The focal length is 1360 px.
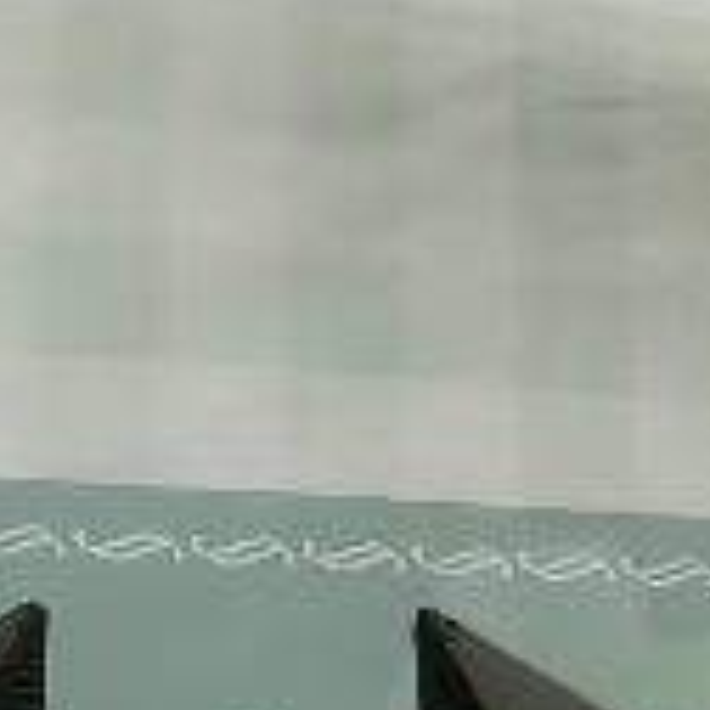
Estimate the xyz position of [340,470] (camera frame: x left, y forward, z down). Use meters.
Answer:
(0.004, 0.421, 0.036)

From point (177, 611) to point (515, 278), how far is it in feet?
0.518

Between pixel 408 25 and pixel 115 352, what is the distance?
156 mm

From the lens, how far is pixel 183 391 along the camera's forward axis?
1.362 feet

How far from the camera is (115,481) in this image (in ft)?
1.317

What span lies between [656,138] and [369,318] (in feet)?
0.418

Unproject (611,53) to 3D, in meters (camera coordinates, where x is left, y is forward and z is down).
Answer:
(-0.089, 0.491, -0.105)

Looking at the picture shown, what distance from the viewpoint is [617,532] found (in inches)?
17.31

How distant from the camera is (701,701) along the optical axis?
16.95 inches

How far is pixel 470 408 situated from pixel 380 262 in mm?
56

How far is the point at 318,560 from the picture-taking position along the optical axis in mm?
411

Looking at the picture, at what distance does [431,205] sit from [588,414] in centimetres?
8.6

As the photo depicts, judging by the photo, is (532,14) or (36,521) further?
(532,14)

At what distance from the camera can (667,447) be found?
45.3 centimetres

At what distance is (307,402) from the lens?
16.71 inches

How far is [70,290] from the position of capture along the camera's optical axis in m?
0.415

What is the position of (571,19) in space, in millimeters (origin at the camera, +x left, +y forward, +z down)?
(-75, 490, -117)

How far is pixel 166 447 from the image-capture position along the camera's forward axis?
16.08 inches

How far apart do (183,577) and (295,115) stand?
15.8cm
